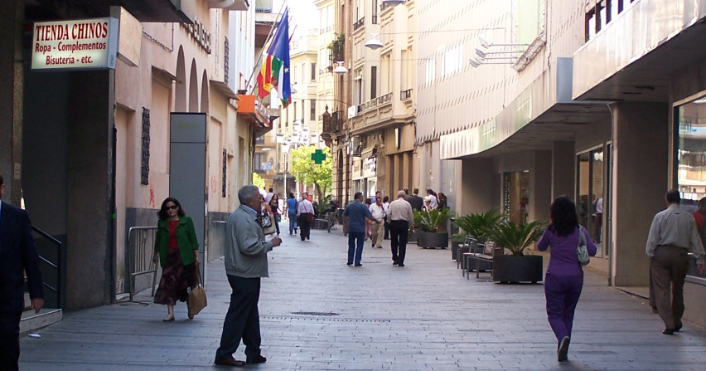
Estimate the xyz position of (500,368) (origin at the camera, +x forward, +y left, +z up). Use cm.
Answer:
(1055, -140, -173)

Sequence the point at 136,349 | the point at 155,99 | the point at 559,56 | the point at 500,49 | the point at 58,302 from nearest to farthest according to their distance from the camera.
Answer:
the point at 136,349 < the point at 58,302 < the point at 155,99 < the point at 559,56 < the point at 500,49

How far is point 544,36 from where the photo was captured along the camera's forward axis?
28.7m

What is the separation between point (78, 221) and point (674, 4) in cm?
835

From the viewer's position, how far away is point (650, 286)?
48.4 feet

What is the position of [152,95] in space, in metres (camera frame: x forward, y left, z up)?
(20.81, 3.70, 1.67)

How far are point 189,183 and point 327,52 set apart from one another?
61288 mm

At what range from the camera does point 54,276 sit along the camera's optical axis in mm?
15017

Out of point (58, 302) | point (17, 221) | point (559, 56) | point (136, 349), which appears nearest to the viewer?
point (17, 221)

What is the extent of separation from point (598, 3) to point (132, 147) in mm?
9182

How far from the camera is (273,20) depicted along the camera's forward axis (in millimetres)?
41808

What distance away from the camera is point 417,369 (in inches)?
412

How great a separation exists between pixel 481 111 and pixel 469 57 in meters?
2.43

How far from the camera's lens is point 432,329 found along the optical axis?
13663 millimetres

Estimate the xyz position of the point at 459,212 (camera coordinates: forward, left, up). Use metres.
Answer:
(42.66, -4.06, -1.01)

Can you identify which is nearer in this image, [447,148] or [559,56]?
[559,56]

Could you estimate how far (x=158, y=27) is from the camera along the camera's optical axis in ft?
64.8

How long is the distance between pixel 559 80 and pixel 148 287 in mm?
7933

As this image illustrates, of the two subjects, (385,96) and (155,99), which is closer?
(155,99)

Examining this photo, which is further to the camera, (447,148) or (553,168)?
(447,148)

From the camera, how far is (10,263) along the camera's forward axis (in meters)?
8.19

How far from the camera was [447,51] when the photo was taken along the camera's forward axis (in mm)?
45835

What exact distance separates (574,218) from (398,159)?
44.2m
